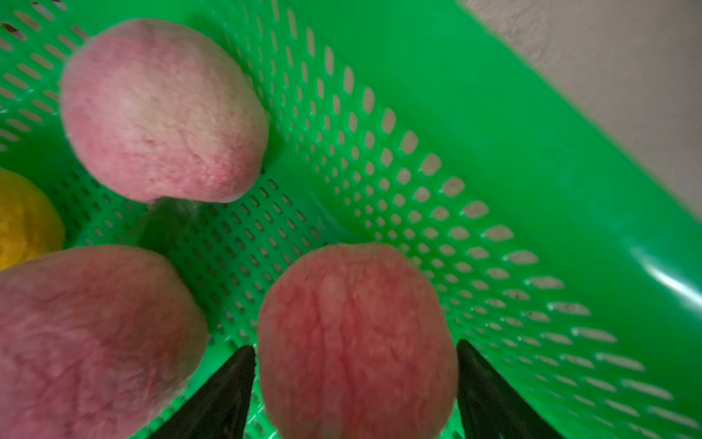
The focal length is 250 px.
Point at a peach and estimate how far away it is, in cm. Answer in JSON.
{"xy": [356, 330], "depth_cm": 6.8}
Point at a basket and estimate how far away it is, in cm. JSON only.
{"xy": [531, 152], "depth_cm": 4.8}
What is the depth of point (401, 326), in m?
0.069
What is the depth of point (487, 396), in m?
0.068
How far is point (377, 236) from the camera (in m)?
0.114
